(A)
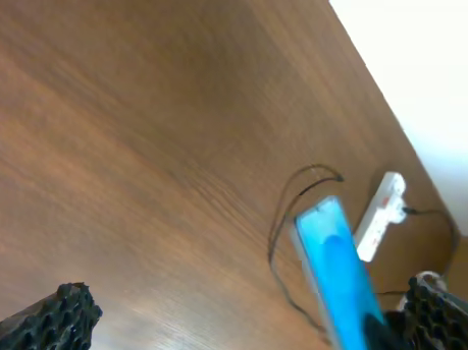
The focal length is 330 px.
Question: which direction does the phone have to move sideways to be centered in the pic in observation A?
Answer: left

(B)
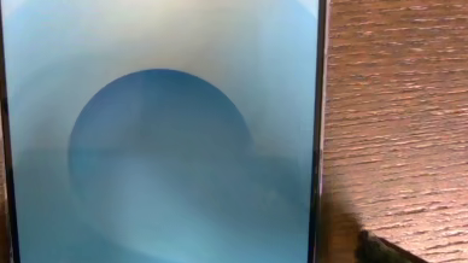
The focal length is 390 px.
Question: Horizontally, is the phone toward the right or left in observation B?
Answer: left

